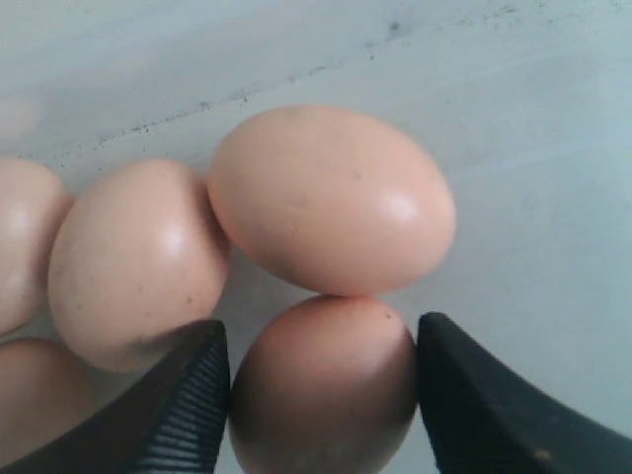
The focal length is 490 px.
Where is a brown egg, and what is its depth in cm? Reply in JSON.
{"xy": [326, 394], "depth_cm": 9.8}
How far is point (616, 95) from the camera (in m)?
0.129
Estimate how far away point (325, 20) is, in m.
0.139
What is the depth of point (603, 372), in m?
0.139
